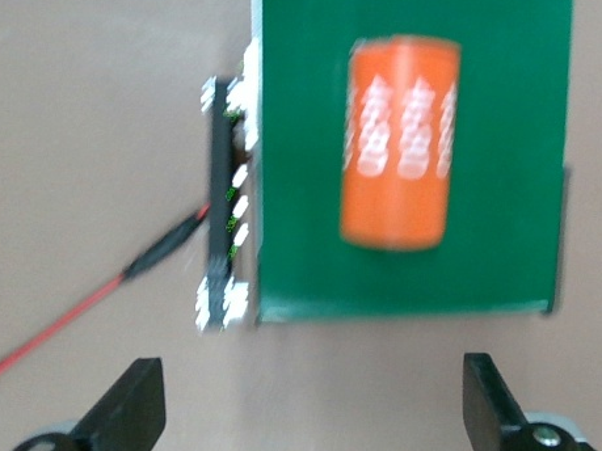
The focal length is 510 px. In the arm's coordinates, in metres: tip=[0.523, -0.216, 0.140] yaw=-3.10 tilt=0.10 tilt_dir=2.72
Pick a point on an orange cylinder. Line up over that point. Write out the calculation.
Orange cylinder: pixel (399, 142)
Where the gripper would land: (312, 281)
Gap right in the picture ≈ 0.039 m
Gap up in the picture ≈ 0.067 m
Picture right, in the arm's axes = (cos(yaw), sin(yaw)) = (cos(-3.10), sin(-3.10)) = (-0.999, -0.042)
Picture up, in the arm's axes = (-sin(yaw), cos(yaw)) = (0.042, -0.999)
Move = gap right * picture right + gap up * picture up = 0.039 * (-0.999, -0.042) + 0.067 * (0.042, -0.999) = (-0.036, -0.069) m
Goal = tip + move = (0.523, -0.216) + (-0.036, -0.069) = (0.487, -0.285) m
Distance to move = sqrt((-0.036)^2 + (-0.069)^2) = 0.078 m
Lined up to begin with (within 0.02 m)? 0.078 >= 0.02, so no
